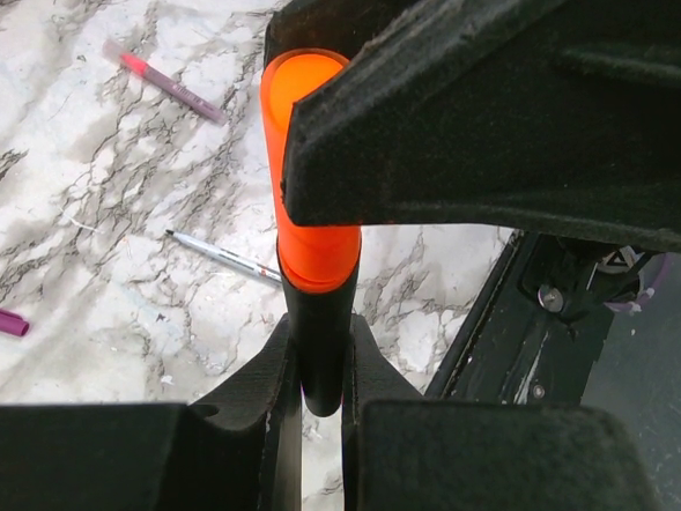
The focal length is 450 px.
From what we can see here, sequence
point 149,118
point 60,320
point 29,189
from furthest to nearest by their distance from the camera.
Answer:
point 149,118
point 29,189
point 60,320

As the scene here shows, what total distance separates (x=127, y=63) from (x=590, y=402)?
0.541 m

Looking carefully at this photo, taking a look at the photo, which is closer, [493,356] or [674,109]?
[674,109]

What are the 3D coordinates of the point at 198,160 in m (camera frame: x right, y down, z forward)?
(-0.125, -0.084, 0.402)

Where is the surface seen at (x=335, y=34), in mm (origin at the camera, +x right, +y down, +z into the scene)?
(-1, -36, 73)

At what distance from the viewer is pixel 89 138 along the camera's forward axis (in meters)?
0.379

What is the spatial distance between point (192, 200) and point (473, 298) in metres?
0.276

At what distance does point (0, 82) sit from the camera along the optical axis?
0.373 meters

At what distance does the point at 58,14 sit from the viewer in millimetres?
411

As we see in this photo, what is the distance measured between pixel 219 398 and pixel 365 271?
1.106 ft

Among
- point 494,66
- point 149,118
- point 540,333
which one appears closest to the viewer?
point 494,66

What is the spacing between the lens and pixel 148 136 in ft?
1.298

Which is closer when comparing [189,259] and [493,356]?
[189,259]

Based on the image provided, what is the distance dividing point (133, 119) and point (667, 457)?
0.605 meters

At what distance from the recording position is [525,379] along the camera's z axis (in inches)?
16.71

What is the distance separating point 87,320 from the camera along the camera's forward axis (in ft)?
1.083

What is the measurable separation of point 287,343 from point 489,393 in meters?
0.347

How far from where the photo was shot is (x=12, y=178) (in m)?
0.349

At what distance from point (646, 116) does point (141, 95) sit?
0.430 m

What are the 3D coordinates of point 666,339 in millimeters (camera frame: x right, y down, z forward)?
(368, 95, 497)

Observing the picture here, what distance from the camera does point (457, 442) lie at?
3.2 centimetres

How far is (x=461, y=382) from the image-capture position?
1.332 ft

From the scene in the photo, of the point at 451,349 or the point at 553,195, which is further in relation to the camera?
the point at 451,349
